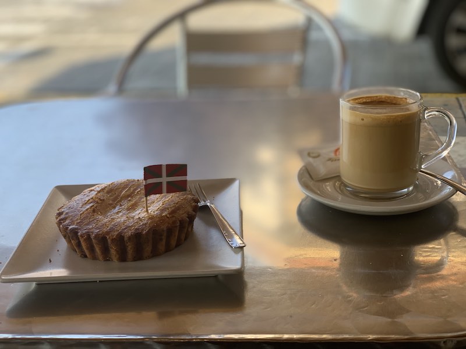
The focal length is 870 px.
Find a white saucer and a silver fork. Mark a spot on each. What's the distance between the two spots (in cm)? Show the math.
White saucer: pixel (381, 207), depth ≈ 71.5 cm
Silver fork: pixel (218, 217), depth ≈ 71.3 cm
Difference across the image ≈ 13.5 cm
Depth difference = 71.5 − 71.3 = 0.2 cm
Straight-line distance = √(difference across the image² + depth difference²) = √(13.5² + 0.2²) = 13.5 cm
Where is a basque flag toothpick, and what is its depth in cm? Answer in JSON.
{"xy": [165, 179], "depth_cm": 69.1}
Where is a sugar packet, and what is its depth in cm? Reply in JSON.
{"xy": [321, 161], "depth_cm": 81.2}
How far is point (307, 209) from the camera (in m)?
0.76
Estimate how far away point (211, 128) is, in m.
0.97
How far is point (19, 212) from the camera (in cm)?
77.4
